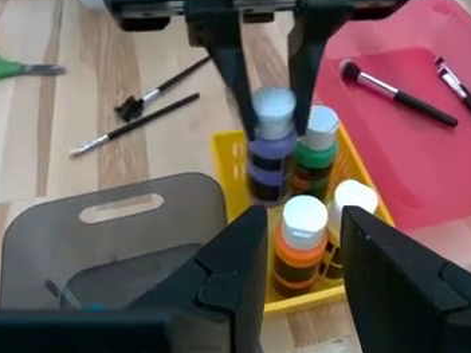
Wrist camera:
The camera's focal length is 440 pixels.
Query: For the white cap @ [305, 211] to end up at the handle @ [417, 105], does it shift right or left?
Result: right
Query: Is the white cap @ [305, 211] to the right of the red tray @ [444, 173] or to the left of it, in the image?
Result: left
Query: If someone dragged the handle to the white cap @ [305, 211], would that drag bring the object closer to the camera or farther from it?
Result: closer
